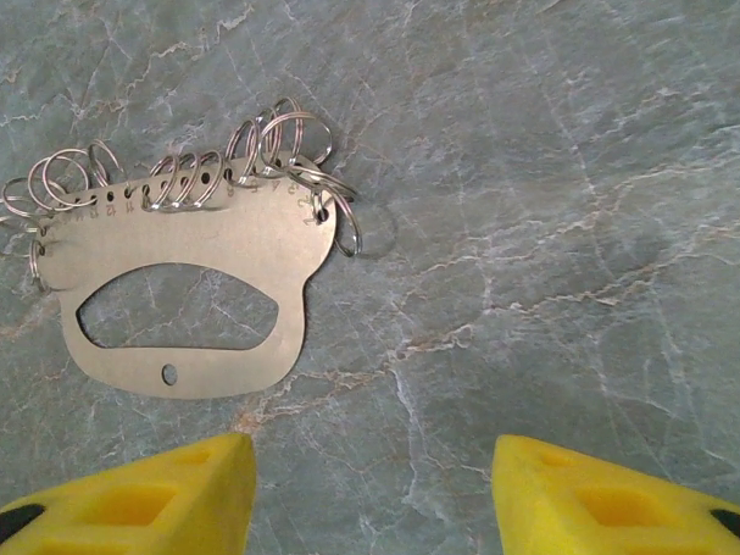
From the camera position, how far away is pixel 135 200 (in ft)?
0.604

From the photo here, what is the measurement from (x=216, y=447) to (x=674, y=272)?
10.6 centimetres

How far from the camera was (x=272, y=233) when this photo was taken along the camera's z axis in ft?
0.513

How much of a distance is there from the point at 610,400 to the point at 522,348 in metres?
0.024

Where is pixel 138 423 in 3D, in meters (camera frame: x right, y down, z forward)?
(-0.092, 0.058, 0.188)

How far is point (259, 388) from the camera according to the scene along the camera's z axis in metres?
0.161

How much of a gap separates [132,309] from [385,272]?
0.362 feet

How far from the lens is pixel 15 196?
0.222 meters

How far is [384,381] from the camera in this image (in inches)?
5.59

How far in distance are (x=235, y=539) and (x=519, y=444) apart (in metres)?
0.052

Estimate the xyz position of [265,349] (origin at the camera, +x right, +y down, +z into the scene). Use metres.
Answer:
(-0.035, 0.024, 0.159)

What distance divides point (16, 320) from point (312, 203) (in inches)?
6.71

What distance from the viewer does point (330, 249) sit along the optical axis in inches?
5.88

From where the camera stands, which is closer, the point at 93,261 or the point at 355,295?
the point at 355,295

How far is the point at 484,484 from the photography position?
0.130 meters

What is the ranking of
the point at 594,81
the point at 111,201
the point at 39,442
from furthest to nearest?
1. the point at 39,442
2. the point at 111,201
3. the point at 594,81

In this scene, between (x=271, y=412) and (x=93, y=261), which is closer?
(x=271, y=412)

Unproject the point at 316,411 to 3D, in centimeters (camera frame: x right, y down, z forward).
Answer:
(-1.7, 4.3, 15.2)

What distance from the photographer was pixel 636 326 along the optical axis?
0.372 feet

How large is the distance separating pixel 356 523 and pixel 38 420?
0.533ft

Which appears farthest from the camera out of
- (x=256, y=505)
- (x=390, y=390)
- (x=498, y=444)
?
(x=256, y=505)

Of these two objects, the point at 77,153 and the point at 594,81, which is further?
the point at 77,153

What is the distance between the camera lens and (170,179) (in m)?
0.175
